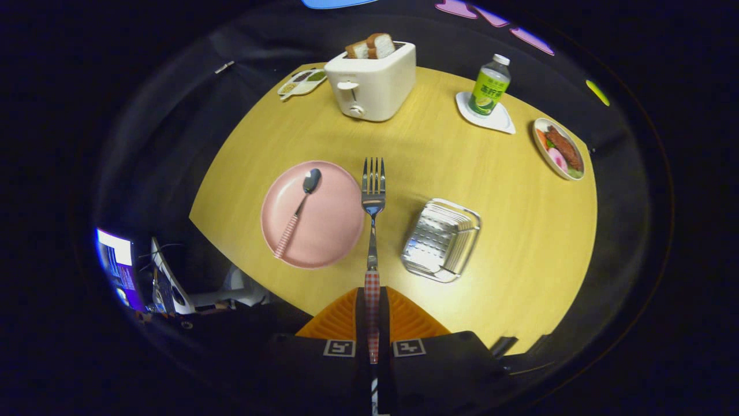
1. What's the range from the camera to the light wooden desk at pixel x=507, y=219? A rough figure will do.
284 mm
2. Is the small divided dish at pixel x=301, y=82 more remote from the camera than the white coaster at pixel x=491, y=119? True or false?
True
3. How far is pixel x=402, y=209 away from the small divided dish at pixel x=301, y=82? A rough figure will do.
569 mm
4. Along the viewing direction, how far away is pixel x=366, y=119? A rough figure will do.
352 mm
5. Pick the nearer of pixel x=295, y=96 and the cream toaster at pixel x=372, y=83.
The cream toaster at pixel x=372, y=83
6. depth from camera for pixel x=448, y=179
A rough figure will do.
316 mm
